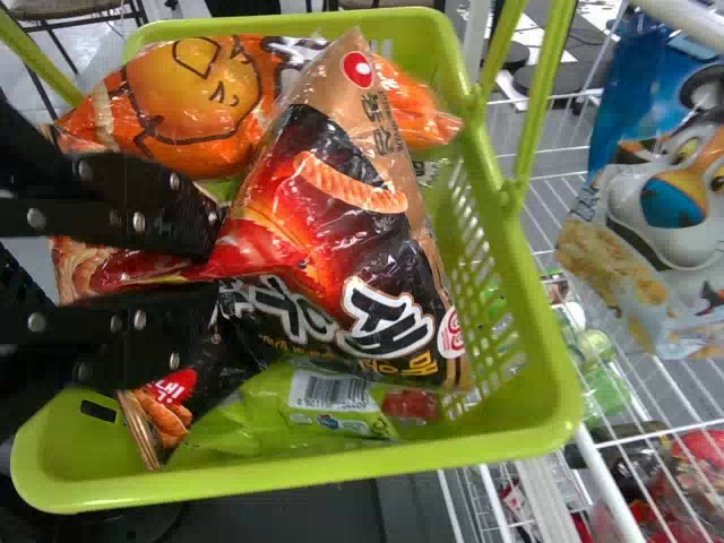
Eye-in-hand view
I need to know if the spot at pixel <656, 260> is closer than 17 cm to the camera. Answer: no
I need to know if the spot at pixel <636, 491> is closer than 90 cm to the camera. Answer: yes
I need to know if the spot at pixel <684, 250> is closer than 60 cm to the camera. Answer: yes
I need to know if the spot at pixel <695, 93> is closer than 15 cm to the camera. Answer: no
I need to know if the spot at pixel <699, 493> is closer than 20 cm to the camera. Answer: no
I need to know if the spot at pixel <662, 249> is closer than 60 cm to the camera. Answer: yes
Find the distance between the spot at pixel <686, 457> and the camera. In cm, please. Round it. Answer: ~39 cm
How far is the spot at pixel <662, 249> located from the spot at pixel <636, 491> in cm? Round it. Answer: ~28 cm
